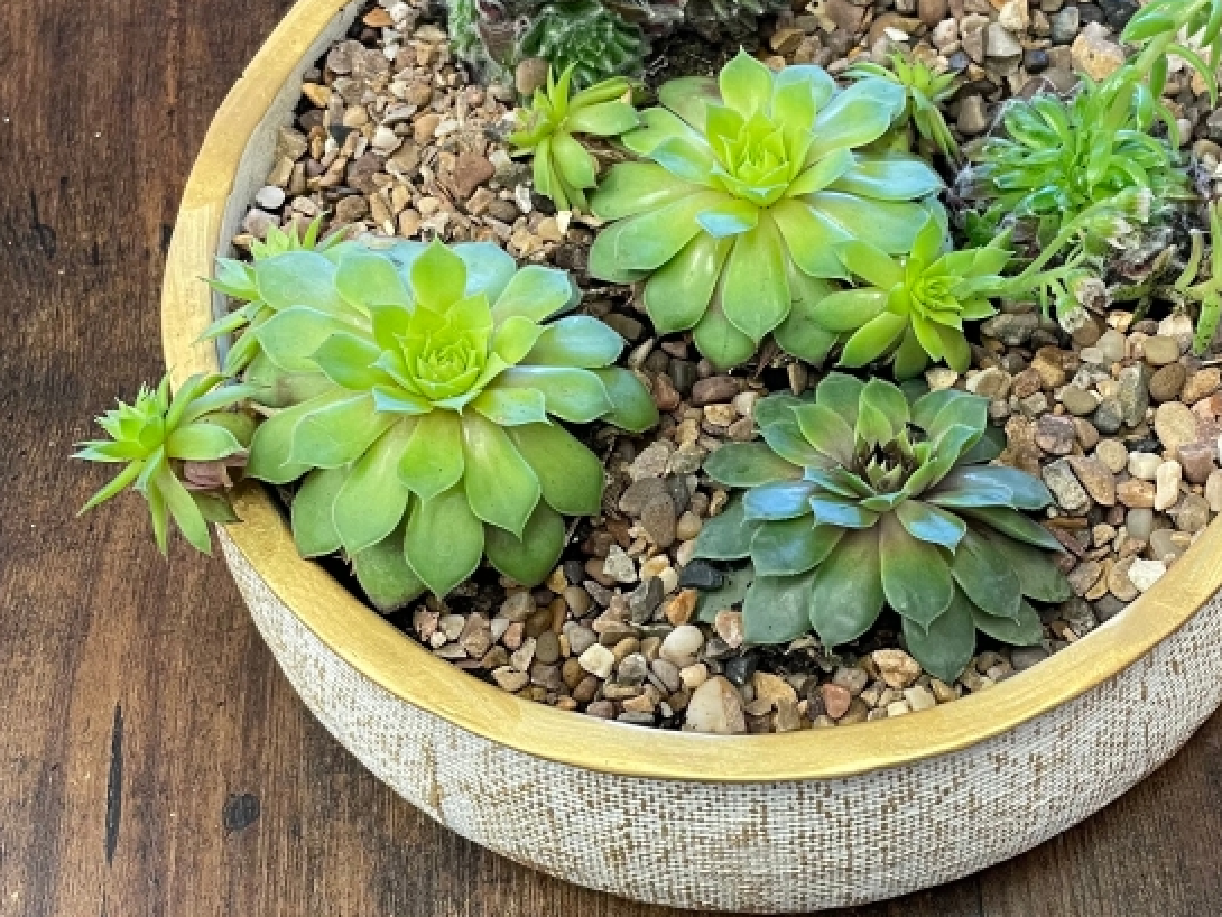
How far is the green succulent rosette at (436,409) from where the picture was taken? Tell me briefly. Looks like 49.2 cm.
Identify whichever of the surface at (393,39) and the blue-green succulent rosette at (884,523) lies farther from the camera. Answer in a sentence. The surface at (393,39), it's more distant.
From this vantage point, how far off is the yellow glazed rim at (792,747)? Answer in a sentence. I'd estimate 47.5 cm.
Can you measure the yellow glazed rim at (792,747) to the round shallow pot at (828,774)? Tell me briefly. Just about 0.8 cm.
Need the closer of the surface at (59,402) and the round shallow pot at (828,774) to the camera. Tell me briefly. The round shallow pot at (828,774), it seems.
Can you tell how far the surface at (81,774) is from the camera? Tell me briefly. 56.3 cm, roughly.
